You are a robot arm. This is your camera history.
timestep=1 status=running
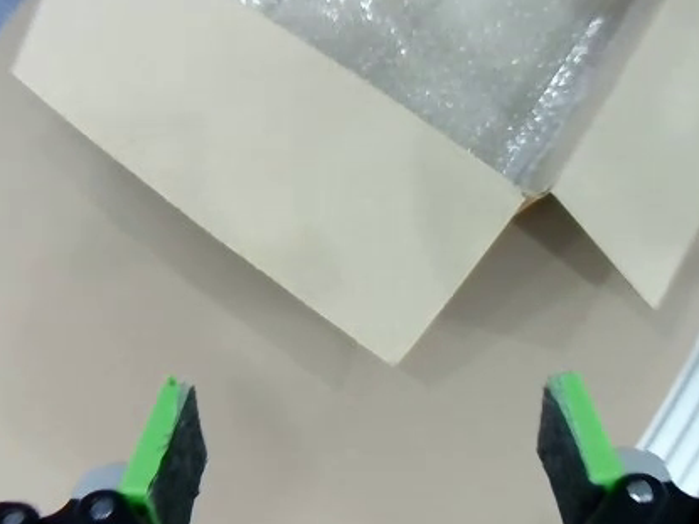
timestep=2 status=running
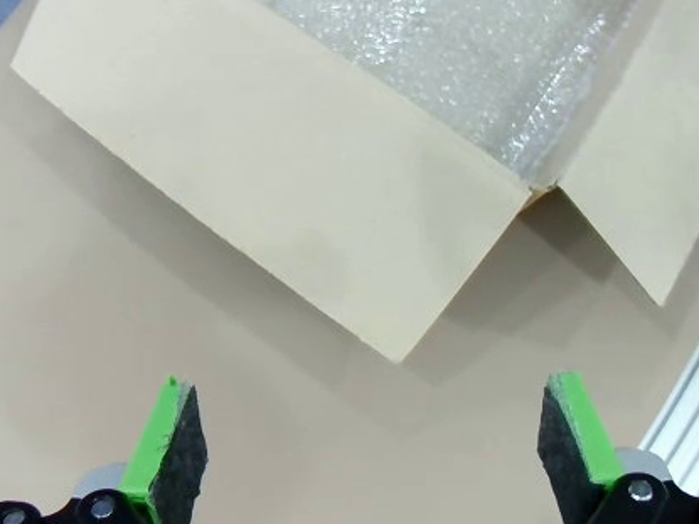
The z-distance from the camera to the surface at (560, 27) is forty-two centimetres.
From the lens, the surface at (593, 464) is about ten centimetres away.
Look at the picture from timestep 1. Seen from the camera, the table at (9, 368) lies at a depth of forty centimetres.
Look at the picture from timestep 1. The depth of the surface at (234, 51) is thirty-three centimetres.
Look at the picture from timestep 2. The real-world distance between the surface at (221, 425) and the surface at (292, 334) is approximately eight centimetres.
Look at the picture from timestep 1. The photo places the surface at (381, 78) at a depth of forty-one centimetres.
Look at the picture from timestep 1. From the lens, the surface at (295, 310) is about forty-one centimetres away.
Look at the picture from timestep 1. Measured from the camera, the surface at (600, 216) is thirty-two centimetres away.
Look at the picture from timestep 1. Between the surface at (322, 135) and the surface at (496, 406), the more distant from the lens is the surface at (496, 406).
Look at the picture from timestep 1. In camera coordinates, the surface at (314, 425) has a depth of forty centimetres.
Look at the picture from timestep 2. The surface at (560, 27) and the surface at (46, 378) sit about forty-six centimetres from each other.
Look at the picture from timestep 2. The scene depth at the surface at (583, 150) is thirty-one centimetres.
